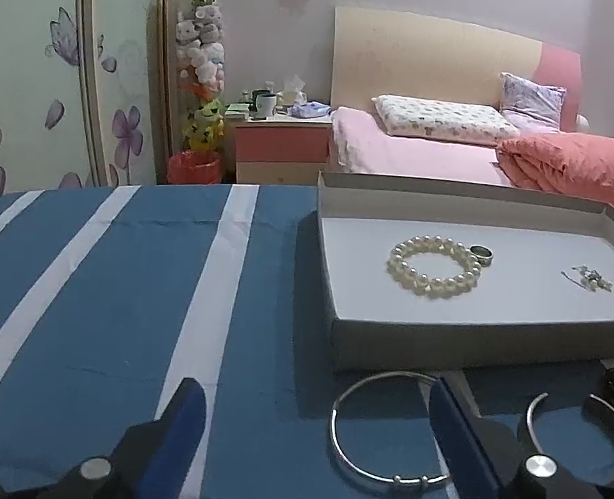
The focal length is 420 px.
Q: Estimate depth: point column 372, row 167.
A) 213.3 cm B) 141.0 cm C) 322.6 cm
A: B)
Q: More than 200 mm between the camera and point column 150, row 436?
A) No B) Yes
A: A)
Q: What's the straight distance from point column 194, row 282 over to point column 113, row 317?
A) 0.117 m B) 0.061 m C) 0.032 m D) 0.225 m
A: B)
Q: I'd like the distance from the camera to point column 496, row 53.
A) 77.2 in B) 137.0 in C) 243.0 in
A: A)
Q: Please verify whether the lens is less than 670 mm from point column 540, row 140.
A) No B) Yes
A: A)
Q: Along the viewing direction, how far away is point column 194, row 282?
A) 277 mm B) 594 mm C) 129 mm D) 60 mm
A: A)
